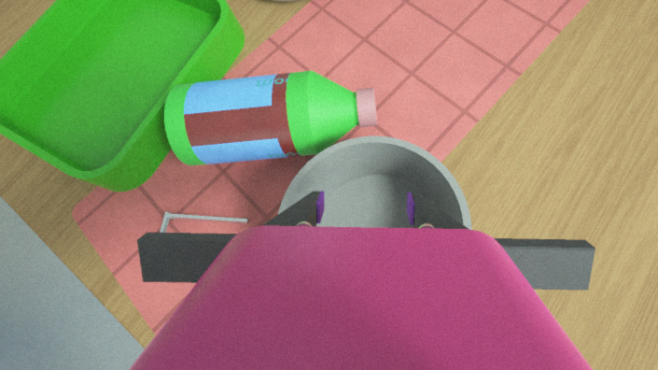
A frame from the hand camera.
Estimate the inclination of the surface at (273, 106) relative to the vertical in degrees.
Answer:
Roughly 75°
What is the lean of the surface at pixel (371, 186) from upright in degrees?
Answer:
Roughly 90°
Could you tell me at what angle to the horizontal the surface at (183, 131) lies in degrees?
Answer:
Roughly 35°
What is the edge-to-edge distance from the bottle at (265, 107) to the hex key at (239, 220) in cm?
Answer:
Roughly 4.0 cm
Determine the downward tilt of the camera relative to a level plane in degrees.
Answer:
Roughly 70°
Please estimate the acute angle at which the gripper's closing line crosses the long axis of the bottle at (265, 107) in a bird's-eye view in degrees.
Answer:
Roughly 4°
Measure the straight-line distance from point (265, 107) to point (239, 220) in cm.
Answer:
Roughly 9.7 cm
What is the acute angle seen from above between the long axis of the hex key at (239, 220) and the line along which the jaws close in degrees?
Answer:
Roughly 4°
